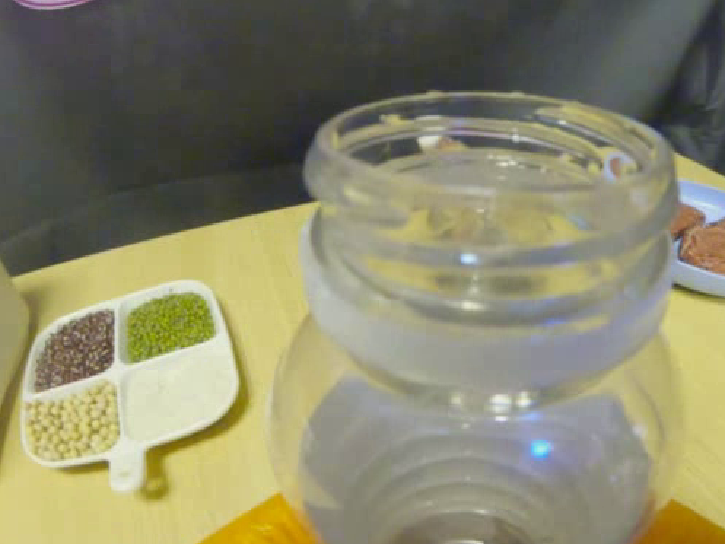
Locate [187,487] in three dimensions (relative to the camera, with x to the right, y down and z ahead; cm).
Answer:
(-9.1, 11.6, 20.0)

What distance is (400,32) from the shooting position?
0.513 m

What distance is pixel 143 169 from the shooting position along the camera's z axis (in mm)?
534

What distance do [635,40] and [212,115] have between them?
0.630 meters

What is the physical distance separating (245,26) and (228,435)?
1.565 ft

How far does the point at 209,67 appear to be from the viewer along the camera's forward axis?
19.09 inches

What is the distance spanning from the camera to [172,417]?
0.231 meters

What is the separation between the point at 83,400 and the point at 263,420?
11.6 centimetres

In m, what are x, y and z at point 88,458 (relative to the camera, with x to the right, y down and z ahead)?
(-0.152, 0.107, 0.203)

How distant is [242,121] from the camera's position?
0.537 m

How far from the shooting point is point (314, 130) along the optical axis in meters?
0.567

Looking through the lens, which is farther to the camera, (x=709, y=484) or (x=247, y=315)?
(x=247, y=315)

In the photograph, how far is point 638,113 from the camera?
65.0cm

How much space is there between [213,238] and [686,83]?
2.616 feet

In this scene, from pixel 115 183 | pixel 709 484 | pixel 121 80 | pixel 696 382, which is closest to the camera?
pixel 709 484

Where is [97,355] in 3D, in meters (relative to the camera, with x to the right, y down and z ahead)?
(-0.175, 0.058, 0.271)

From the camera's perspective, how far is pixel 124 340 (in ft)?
0.940

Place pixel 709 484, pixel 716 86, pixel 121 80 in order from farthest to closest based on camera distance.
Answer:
1. pixel 716 86
2. pixel 121 80
3. pixel 709 484

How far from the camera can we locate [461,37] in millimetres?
534

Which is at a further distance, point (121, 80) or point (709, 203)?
point (121, 80)

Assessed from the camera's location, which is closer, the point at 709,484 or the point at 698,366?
the point at 709,484

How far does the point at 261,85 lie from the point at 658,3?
2.064 ft

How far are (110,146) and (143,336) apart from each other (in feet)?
1.134
